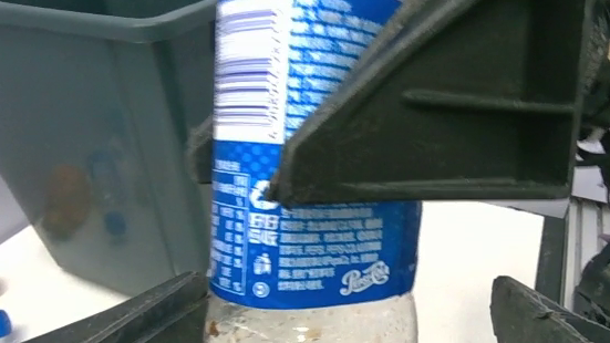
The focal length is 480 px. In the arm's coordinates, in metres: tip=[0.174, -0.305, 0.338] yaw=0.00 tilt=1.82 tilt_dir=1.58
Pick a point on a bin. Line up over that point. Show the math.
Bin: pixel (65, 41)
Spot straight below the gripper: (348, 283)
Offset right in the image ≈ -0.214 m
Offset up in the image ≈ 0.245 m
Image right, in the arm's axes = (cos(yaw), sin(yaw)) = (cos(0.00), sin(0.00)) = (1.000, 0.000)
Image up, in the arm's axes = (-sin(yaw), cos(yaw)) = (0.000, 1.000)
Move = offset right · image right + offset up · image up = -0.214 · (1.000, 0.000) + 0.245 · (0.000, 1.000) = (-0.214, 0.245) m
Target = tip + move = (0.174, -0.305) + (-0.214, 0.245) = (-0.040, -0.060) m
Distance to move = √((-0.214)² + 0.245²) = 0.325 m
Lined up to begin with (within 0.02 m)? 0.325 ≥ 0.02, so no
